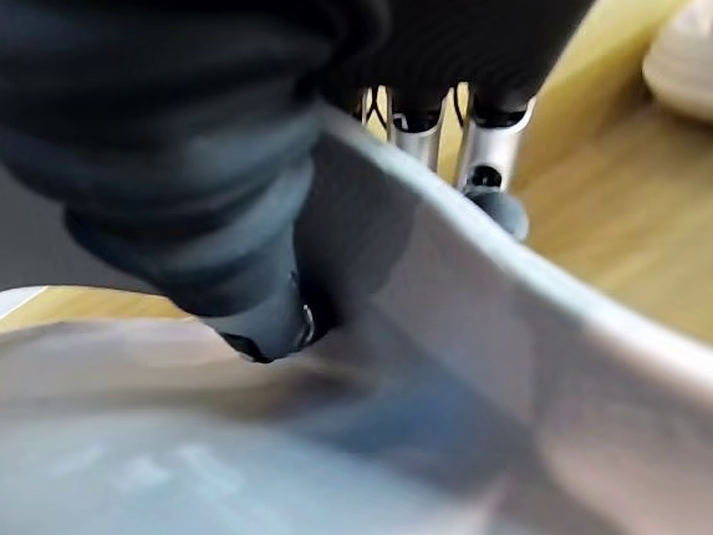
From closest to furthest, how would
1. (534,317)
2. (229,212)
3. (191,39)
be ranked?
(191,39) < (229,212) < (534,317)

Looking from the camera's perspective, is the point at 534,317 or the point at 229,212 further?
the point at 534,317

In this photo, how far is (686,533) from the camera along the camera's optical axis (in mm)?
89

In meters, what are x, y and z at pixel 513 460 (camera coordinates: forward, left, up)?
(0.105, -0.042, -0.052)

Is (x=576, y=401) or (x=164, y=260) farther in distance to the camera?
(x=576, y=401)

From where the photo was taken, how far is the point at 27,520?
0.093 metres

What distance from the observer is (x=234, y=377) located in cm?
14.3

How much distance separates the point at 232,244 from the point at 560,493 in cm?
10.3

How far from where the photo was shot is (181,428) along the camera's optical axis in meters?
0.122

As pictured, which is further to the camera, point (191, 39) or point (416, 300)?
point (416, 300)

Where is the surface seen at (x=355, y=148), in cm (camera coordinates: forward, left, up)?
(8.8, 0.0, 2.6)

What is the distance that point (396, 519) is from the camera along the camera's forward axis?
9.6 centimetres

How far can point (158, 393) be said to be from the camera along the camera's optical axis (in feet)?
0.453

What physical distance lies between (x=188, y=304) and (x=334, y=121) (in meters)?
0.050

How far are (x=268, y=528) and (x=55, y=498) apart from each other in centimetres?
6.3

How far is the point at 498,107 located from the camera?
0.101 metres

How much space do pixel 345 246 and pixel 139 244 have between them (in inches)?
2.00

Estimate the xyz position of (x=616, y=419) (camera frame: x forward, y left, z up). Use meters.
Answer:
(0.091, -0.059, -0.035)

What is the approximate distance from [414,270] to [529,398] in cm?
4.3

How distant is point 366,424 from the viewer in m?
0.118

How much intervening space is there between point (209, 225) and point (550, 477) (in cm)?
10.5

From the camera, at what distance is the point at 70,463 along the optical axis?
0.367ft

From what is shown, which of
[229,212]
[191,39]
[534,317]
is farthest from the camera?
[534,317]
